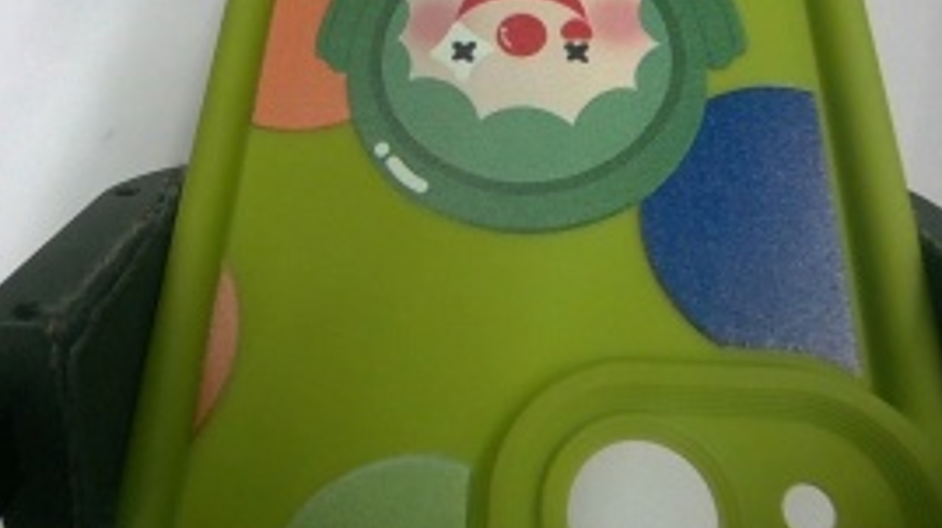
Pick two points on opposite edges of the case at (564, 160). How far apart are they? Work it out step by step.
Actual size ≈ 6.6 cm
Endpoints: (190, 160), (898, 160)
Size in the image = 898 - 190 = 708 px
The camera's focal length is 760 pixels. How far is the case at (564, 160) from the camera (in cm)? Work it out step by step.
Depth = focal length × actual size / size in the image = 760 × 6.6 / 708 = 7.1 cm
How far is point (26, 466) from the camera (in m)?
0.062
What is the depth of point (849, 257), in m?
0.065
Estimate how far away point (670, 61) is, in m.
0.074
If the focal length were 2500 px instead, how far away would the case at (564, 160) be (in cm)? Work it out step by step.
Depth = focal length × actual size / size in the image = 2500 × 6.6 / 708 = 23.3 cm
